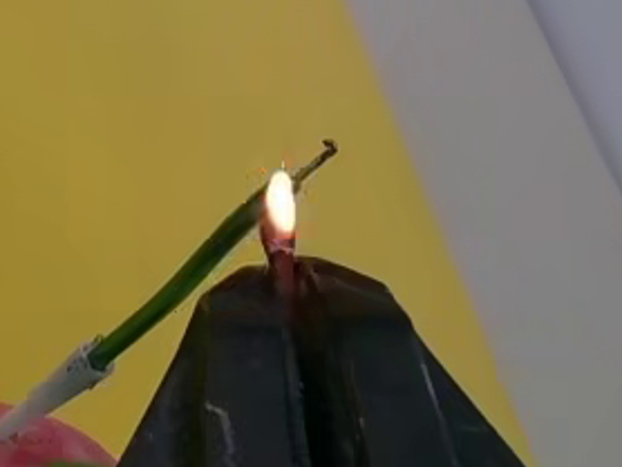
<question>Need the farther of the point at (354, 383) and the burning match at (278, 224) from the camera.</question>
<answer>The burning match at (278, 224)</answer>
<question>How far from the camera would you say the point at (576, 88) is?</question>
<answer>64.0 cm</answer>
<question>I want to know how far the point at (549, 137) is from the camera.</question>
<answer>56.6 cm</answer>
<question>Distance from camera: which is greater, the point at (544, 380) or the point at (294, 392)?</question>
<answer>The point at (544, 380)</answer>
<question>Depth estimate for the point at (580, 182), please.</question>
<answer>57.0 cm</answer>
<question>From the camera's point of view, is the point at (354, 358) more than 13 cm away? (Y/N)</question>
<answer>N</answer>
